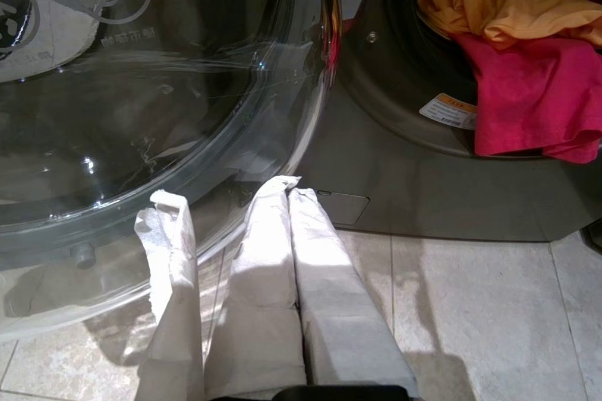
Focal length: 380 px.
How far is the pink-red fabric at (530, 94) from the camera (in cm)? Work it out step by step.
Physical span ≈ 13.9 cm
Edges: (527, 149), (535, 39)
Apparent span = √((535 - 527)² + (149 - 39)²) = 110 px
Depth = focal length · physical span / apparent span = 380 · 13.9 / 110 = 48.0 cm
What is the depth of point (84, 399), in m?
0.663
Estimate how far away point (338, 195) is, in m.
0.685
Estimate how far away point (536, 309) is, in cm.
74.1
